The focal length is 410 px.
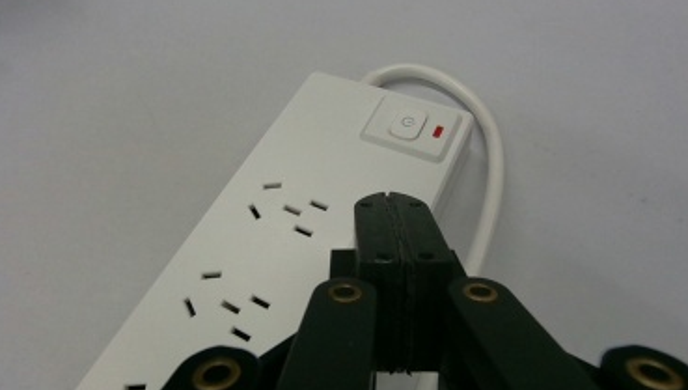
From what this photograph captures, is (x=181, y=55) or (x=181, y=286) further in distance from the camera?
(x=181, y=55)

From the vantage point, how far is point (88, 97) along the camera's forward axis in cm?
26.2

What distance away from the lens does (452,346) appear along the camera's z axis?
69 millimetres

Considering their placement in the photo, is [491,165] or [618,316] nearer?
[618,316]

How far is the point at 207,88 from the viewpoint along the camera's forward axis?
25.1 cm

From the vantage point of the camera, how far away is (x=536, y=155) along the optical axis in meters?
0.193

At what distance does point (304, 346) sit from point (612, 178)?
0.592ft

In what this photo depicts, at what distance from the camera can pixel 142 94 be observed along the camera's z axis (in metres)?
0.257

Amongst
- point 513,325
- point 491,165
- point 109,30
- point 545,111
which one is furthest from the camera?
point 109,30

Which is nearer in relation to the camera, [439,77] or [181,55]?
[439,77]

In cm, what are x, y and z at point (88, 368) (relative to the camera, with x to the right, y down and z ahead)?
(-10.5, 7.2, 16.8)

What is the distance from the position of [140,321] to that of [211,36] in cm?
20.4

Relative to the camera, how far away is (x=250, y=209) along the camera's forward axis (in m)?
0.169

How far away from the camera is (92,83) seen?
0.270 metres

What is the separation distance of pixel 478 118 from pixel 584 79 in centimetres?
6.8

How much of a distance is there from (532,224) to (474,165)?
0.129ft

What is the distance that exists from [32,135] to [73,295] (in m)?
0.123

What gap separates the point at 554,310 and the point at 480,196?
0.057 m

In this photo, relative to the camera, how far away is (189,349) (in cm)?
14.1

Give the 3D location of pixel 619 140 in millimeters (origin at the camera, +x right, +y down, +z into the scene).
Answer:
(133, -26, 192)

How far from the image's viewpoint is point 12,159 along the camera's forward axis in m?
0.241

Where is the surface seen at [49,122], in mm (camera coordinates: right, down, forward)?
(-182, -45, 254)

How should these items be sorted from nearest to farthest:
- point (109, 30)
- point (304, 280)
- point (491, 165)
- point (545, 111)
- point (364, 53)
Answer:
point (304, 280) < point (491, 165) < point (545, 111) < point (364, 53) < point (109, 30)
